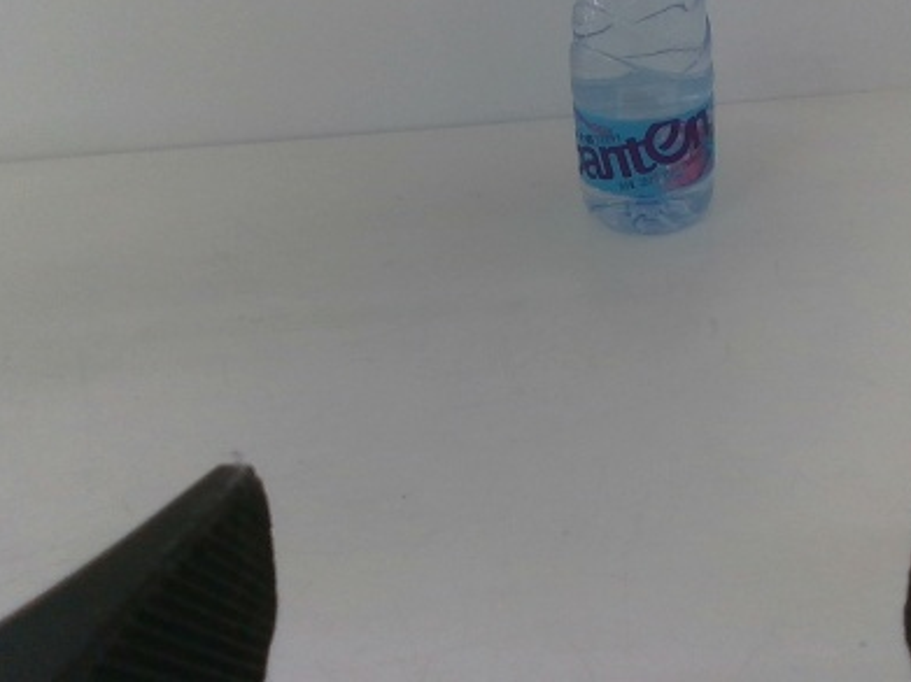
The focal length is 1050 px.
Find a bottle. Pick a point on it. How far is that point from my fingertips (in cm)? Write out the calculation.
Where the fingertips would meet: at (594, 541), depth ≈ 11.9 cm
Bottle: at (641, 29), depth ≈ 44.6 cm
Forward = object depth - fingertip depth = 44.6 - 11.9 = 32.7 cm
Right of the fingertips ≈ 3.8 cm
Down from the fingertips ≈ -13.0 cm
Distance = √(forward² + right² + down²) = √(32.7² + 3.8² + (-13.0)²) = 35.4 cm
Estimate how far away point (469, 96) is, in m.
0.631
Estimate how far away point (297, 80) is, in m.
0.626
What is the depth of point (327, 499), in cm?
36.3
